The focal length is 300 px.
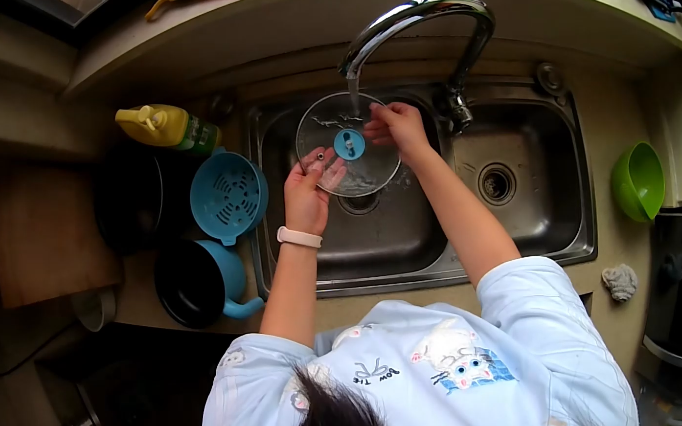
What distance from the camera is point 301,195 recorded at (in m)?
0.401

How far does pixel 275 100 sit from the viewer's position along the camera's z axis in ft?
2.034

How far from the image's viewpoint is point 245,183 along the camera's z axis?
612mm

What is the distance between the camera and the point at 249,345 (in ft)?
1.131

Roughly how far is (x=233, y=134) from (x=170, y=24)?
1.023ft

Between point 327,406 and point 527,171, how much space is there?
753mm

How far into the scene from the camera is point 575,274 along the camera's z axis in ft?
1.710

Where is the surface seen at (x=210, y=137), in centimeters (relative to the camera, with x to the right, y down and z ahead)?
(-26.6, -15.5, 55.6)

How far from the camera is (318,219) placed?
0.417m

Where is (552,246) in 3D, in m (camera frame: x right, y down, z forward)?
(0.510, 0.077, 0.591)

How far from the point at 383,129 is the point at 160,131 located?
37.5 centimetres

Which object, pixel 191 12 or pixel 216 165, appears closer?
pixel 191 12

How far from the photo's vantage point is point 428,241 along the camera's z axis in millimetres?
707

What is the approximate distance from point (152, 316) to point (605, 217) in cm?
116.6

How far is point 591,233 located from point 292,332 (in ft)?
2.206

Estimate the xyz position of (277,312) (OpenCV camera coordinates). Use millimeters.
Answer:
(-85, 131, 376)

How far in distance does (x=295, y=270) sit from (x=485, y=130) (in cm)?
64.5

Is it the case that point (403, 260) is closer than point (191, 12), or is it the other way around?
point (191, 12)

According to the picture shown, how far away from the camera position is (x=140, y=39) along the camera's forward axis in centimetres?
34.5

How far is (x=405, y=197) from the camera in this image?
2.481ft
